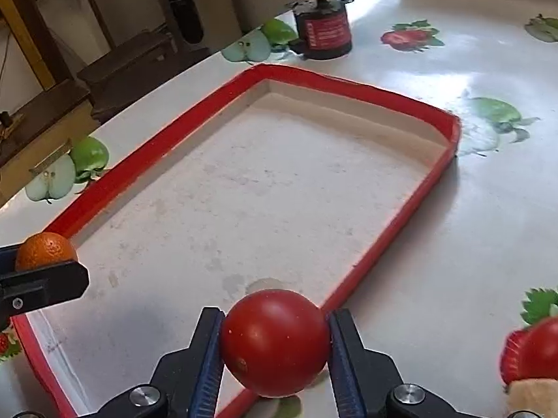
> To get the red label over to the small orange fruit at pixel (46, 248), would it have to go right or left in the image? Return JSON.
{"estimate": "left"}
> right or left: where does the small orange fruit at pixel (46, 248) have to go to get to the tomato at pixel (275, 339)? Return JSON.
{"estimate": "right"}
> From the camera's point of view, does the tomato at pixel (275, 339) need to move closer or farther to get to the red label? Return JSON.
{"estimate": "farther"}
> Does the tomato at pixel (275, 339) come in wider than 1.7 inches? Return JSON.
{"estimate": false}
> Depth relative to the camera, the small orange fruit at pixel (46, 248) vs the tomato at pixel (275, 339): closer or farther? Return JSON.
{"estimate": "farther"}
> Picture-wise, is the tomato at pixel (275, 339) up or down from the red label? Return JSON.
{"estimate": "down"}
